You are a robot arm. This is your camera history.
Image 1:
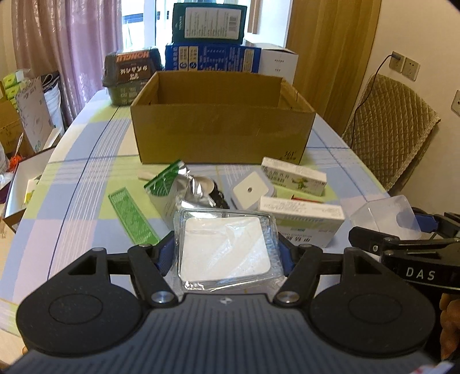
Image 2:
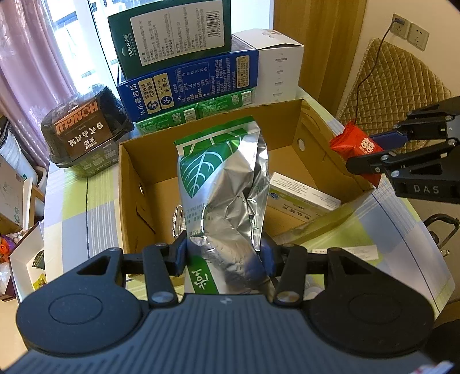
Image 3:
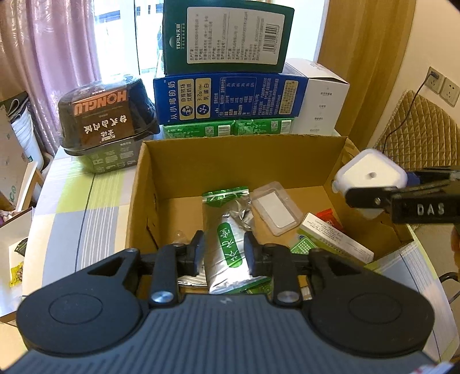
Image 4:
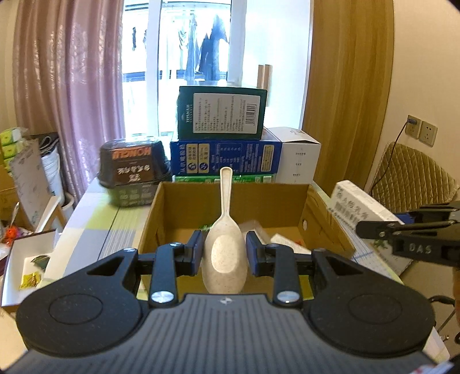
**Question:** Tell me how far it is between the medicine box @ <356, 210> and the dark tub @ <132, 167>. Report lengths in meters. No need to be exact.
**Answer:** Roughly 0.47 meters

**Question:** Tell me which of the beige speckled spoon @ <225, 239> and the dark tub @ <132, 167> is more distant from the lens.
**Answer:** The dark tub

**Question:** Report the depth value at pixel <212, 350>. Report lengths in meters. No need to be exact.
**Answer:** Roughly 0.04 meters

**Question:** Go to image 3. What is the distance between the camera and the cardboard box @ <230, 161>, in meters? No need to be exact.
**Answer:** Roughly 0.33 meters

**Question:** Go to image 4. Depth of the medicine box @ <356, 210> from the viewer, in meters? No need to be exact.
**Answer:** Roughly 0.21 meters

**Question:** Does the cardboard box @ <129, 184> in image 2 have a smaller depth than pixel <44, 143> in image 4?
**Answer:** Yes

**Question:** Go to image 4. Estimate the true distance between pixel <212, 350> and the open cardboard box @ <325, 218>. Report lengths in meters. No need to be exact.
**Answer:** Roughly 0.40 meters

